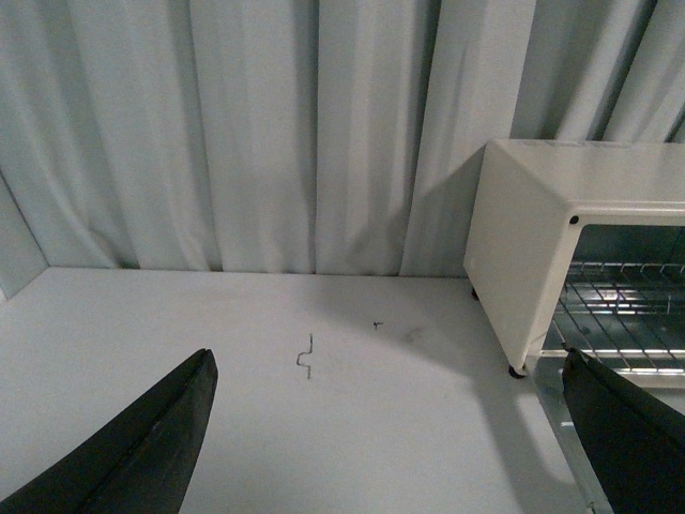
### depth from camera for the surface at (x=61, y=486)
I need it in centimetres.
6.1 centimetres.

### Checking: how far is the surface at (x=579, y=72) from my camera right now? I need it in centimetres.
45.5 centimetres.

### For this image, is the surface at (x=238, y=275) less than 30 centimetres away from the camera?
Nope.

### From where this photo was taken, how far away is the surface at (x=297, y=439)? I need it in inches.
14.9 inches.

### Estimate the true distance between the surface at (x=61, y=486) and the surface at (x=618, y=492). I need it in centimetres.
9.6 centimetres.

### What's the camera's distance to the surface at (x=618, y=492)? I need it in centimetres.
8.1 centimetres.

